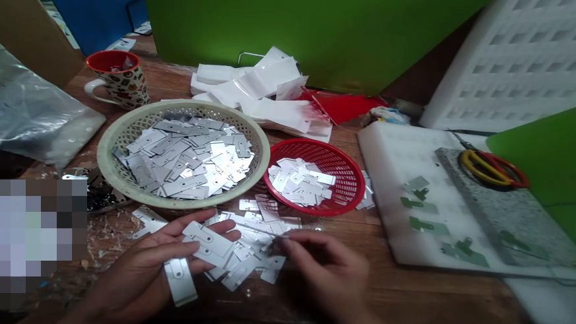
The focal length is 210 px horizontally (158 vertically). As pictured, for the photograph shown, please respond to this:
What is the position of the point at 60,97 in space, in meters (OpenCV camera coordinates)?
(-0.358, -0.137, 0.251)

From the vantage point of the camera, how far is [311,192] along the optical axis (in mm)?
386

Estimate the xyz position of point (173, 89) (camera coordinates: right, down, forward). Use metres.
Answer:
(-0.262, -0.226, 0.426)

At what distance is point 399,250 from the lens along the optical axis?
382 millimetres

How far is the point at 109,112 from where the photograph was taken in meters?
0.338

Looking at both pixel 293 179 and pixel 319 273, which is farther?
pixel 293 179

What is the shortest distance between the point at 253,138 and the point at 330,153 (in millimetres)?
148

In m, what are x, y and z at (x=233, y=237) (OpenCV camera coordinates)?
(-0.064, 0.116, 0.243)

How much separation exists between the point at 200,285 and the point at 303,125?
1.252ft

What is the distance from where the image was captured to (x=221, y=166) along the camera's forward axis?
30.1 cm

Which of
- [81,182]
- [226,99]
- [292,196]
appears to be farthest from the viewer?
[226,99]

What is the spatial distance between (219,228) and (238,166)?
0.117m

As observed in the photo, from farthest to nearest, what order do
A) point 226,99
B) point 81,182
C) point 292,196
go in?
point 226,99, point 292,196, point 81,182

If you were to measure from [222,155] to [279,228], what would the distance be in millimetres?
175

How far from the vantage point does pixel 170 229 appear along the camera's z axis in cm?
23.0

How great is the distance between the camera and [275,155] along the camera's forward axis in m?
0.386

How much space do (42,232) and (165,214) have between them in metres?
0.164

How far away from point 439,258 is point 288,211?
207mm

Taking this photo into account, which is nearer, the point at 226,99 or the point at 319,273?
the point at 319,273

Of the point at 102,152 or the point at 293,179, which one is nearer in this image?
the point at 102,152

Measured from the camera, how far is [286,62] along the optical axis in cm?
46.9

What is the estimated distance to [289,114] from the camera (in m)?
0.433

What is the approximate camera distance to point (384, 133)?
0.480 meters
